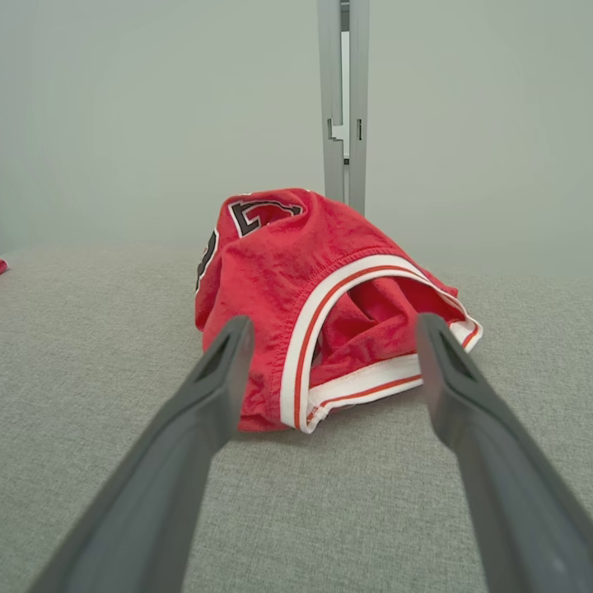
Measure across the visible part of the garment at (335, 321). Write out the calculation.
Actual size ≈ 15.7 cm
Edges: (277, 190), (370, 400)
Apparent size = √((370 − 277)² + (400 − 190)²) = 230 px
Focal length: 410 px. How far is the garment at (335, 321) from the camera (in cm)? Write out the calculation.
Distance from the camera = focal length × actual size ÷ apparent size = 410 × 15.7 ÷ 230 = 28.0 cm
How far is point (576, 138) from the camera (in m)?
0.649
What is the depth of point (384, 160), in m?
0.741
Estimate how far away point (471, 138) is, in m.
0.688
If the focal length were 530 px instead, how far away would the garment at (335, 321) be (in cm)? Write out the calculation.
Distance from the camera = focal length × actual size ÷ apparent size = 530 × 15.7 ÷ 230 = 36.2 cm
